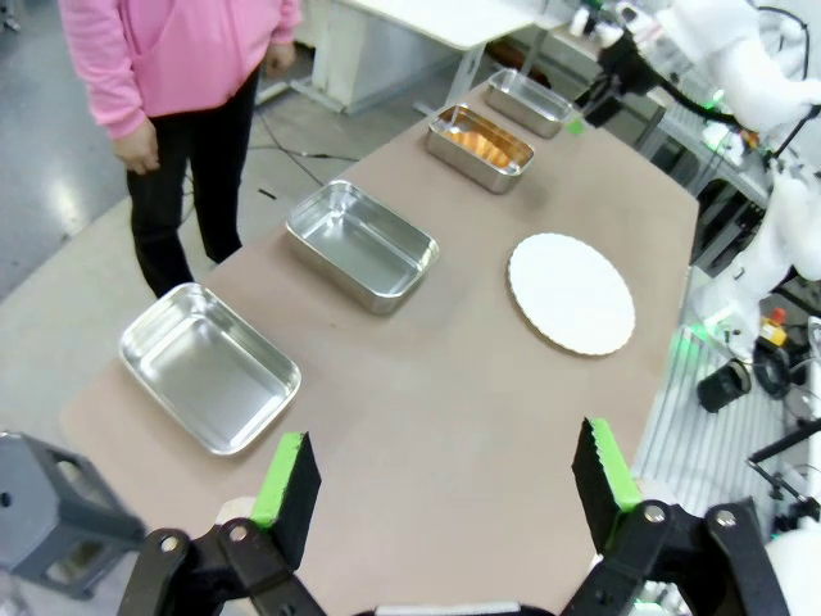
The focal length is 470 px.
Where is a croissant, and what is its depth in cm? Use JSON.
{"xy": [466, 141], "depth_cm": 82.8}
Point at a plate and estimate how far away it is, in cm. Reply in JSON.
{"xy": [571, 291], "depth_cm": 70.0}
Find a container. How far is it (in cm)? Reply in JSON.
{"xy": [366, 249], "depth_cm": 64.2}
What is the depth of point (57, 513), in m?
0.66
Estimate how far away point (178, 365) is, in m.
0.48
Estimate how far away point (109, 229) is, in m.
1.52
